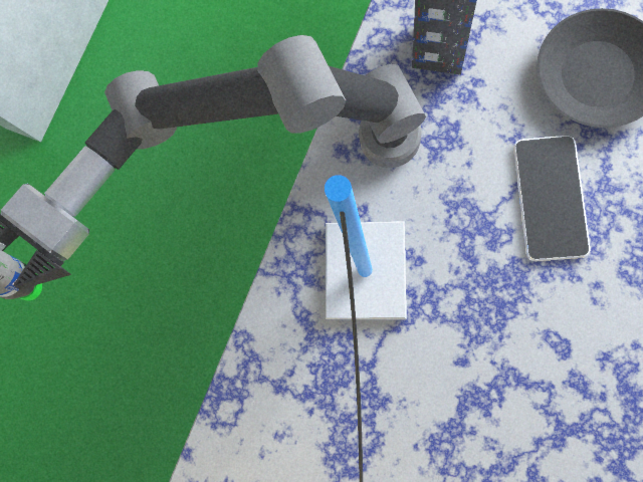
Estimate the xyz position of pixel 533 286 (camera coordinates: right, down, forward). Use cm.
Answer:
(26.8, 5.8, 84.2)

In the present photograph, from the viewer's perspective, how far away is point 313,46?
621mm

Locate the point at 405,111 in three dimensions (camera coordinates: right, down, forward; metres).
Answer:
(0.093, -0.143, 0.742)

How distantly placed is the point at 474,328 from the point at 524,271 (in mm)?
97

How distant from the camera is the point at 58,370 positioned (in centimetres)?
184.1

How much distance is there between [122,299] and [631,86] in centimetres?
142.3

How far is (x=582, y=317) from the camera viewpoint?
0.829 metres

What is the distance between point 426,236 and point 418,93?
0.197 metres

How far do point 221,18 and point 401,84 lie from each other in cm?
137.7

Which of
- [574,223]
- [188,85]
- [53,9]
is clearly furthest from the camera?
[53,9]

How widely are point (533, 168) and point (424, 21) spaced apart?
0.237m

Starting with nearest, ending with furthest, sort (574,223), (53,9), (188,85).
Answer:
(188,85), (574,223), (53,9)

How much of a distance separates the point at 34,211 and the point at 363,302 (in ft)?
1.314

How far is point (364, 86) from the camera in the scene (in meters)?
0.684

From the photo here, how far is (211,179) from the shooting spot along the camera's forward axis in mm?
1894

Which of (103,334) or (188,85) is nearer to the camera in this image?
(188,85)

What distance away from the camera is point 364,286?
85.1 cm

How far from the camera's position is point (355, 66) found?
924mm

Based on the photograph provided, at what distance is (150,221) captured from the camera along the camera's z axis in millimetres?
1892

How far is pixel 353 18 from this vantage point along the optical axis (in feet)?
6.355

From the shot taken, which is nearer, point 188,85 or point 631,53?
point 188,85

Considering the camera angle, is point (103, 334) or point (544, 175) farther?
point (103, 334)

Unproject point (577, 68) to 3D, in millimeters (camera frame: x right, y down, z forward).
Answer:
(338, -228, 884)
